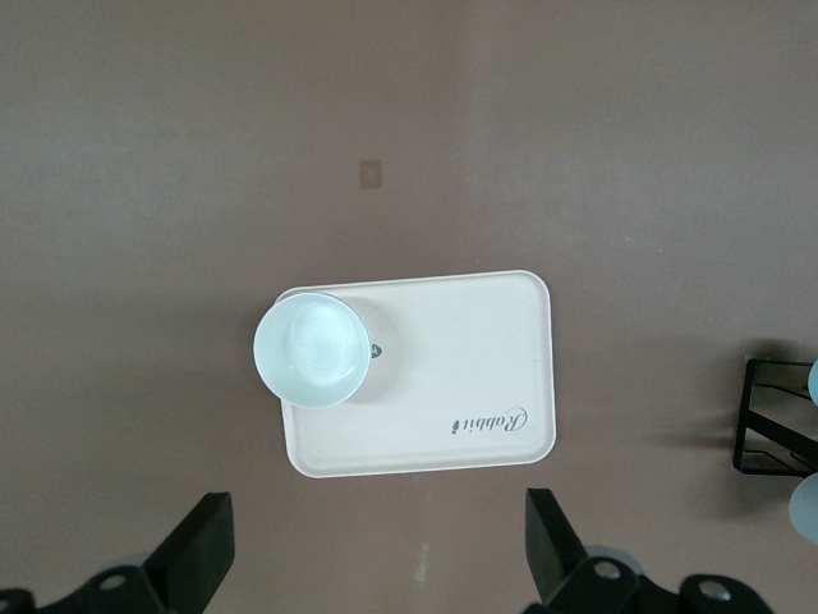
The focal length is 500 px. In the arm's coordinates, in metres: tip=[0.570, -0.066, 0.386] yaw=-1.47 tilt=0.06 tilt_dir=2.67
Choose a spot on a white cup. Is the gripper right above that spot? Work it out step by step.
White cup: at (311, 346)
Where the gripper would land: (416, 318)
Offset right in the image ≈ -0.115 m
Offset up in the image ≈ -0.026 m
Image right, in the arm's axes = (cos(yaw), sin(yaw)) = (cos(-1.47), sin(-1.47)) = (0.101, -0.995)
Image up, in the arm's axes = (-sin(yaw), cos(yaw)) = (0.995, 0.101)
Move = offset right * image right + offset up * image up = -0.115 * (0.101, -0.995) + (-0.026) * (0.995, 0.101) = (-0.037, 0.112) m
Goal = tip + move = (0.570, -0.066) + (-0.037, 0.112) = (0.533, 0.046) m
Length of the move = sqrt((-0.037)^2 + 0.112^2) = 0.118 m
Lined up (within 0.02 m)? 0.118 >= 0.02, so no
